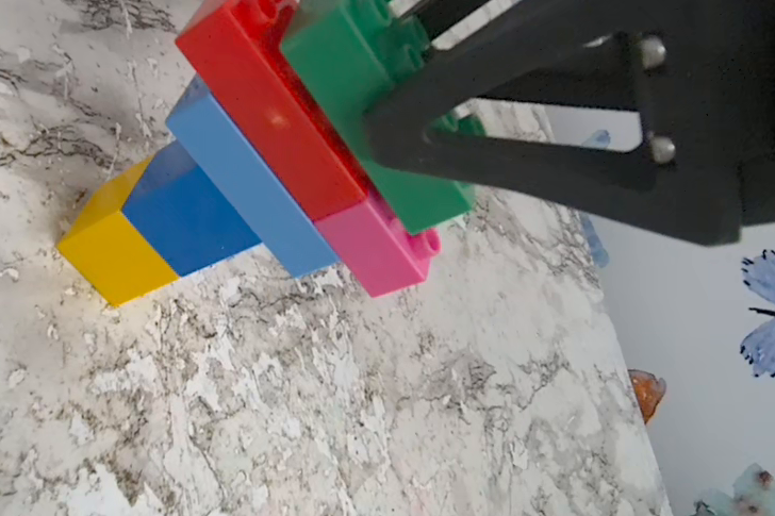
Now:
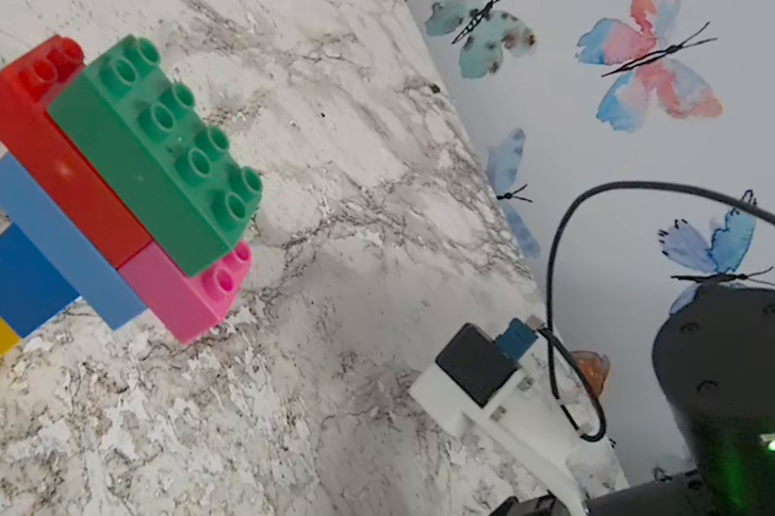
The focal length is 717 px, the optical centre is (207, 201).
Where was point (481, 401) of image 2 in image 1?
moved
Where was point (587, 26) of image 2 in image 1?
hidden
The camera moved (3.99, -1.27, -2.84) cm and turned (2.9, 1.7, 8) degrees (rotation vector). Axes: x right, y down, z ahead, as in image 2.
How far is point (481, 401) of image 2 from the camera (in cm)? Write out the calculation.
In image 1: it moved, so can't triangulate
Depth ≈ 32.4 cm
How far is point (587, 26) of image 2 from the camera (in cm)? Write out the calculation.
In image 1: hidden, so can't triangulate
Depth ≈ 80.0 cm
